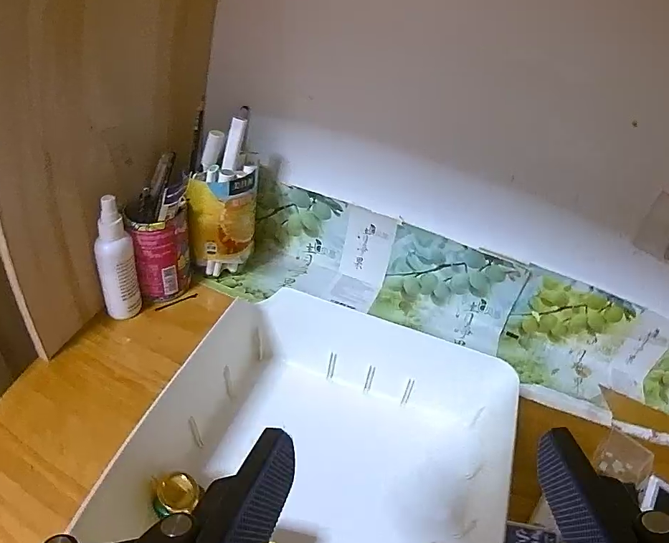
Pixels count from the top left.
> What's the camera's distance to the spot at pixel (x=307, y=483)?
About 32.1cm from the camera.
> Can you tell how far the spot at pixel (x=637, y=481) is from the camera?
Depth: 31.9cm.
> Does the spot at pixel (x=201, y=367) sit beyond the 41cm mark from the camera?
No
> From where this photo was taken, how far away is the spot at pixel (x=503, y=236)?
44.7cm or so.
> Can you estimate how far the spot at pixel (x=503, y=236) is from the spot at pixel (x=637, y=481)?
Around 29.6cm.
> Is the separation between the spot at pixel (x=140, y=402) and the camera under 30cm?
No
